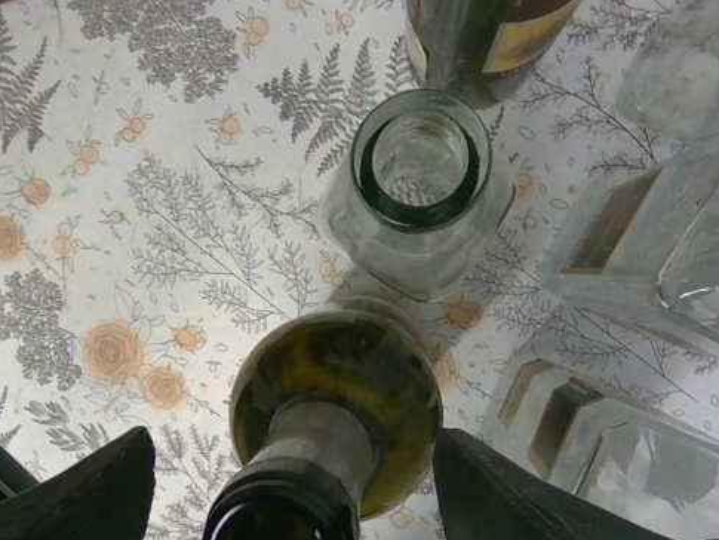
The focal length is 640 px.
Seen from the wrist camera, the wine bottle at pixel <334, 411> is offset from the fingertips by 10 mm right.
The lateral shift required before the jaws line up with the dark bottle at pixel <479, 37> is 72 mm right.
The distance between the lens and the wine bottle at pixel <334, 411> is 172 mm.
